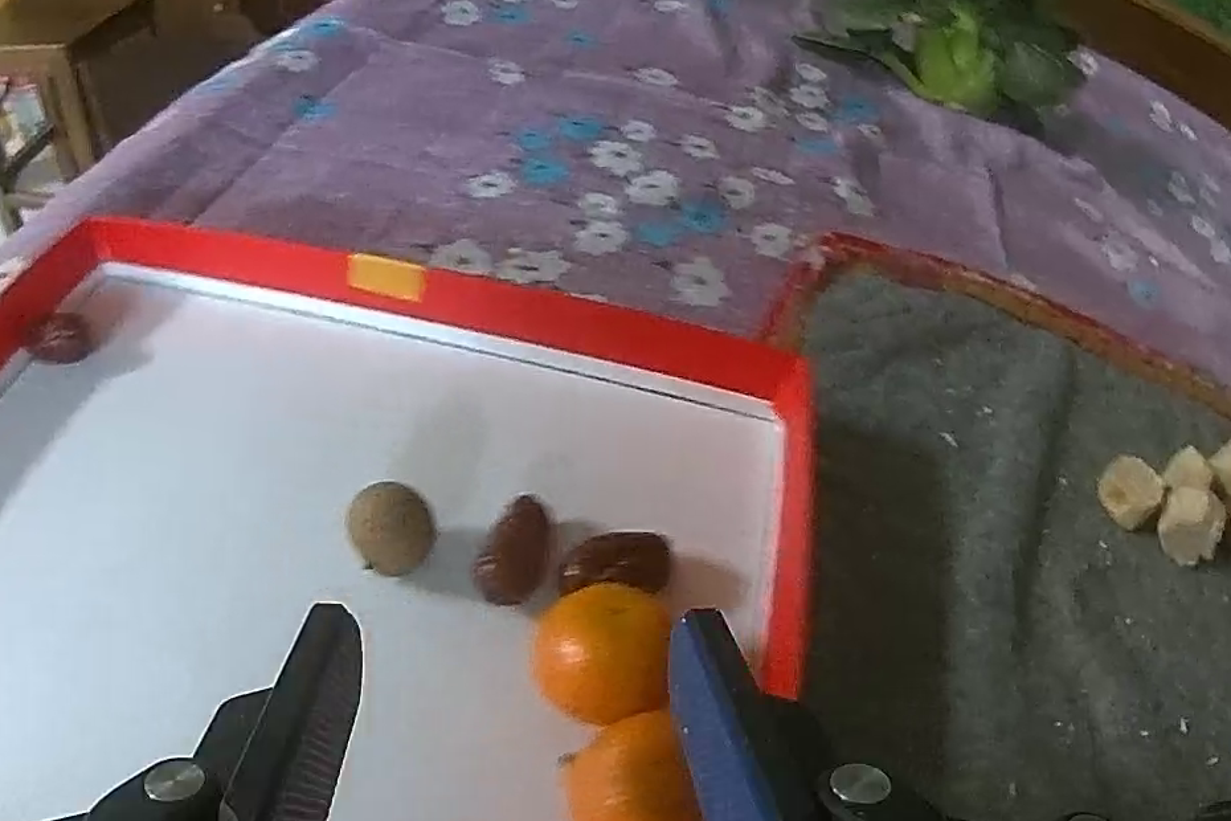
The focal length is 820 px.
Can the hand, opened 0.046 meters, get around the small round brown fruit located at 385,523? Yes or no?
yes
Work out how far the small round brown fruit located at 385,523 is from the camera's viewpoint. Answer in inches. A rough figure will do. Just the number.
8
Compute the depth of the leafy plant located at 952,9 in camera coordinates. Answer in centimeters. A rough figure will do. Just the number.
36
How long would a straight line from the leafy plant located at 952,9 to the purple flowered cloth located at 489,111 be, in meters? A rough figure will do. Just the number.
0.27
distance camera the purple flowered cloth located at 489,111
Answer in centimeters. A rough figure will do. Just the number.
36
